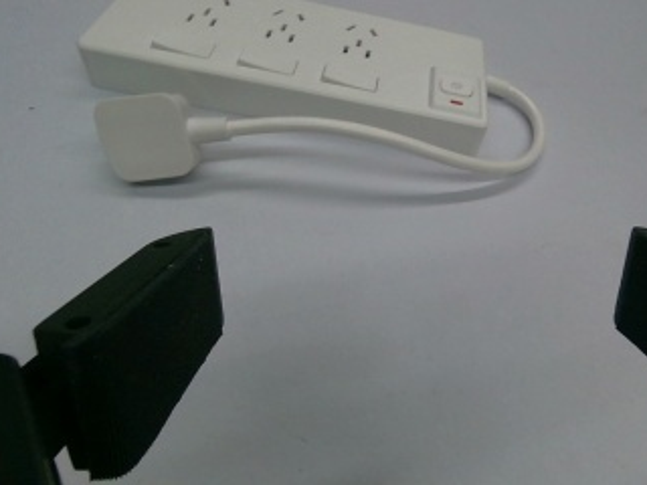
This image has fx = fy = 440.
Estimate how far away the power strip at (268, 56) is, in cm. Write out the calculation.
True span: about 21.1 cm
Edges: (92, 27), (487, 94)
Span in the image = sqrt((487 - 92)^2 + (94 - 27)^2) = 401 px
Depth = focal length * true span / span in the image = 440 * 21.1 / 401 = 23.2 cm
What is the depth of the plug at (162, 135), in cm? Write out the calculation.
True span: about 5.2 cm
Edges: (102, 143), (224, 128)
Span in the image = sqrt((224 - 102)^2 + (143 - 128)^2) = 123 px
Depth = focal length * true span / span in the image = 440 * 5.2 / 123 = 18.6 cm
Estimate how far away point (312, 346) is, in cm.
17.5
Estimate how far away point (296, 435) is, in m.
0.155
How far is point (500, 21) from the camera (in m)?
0.346
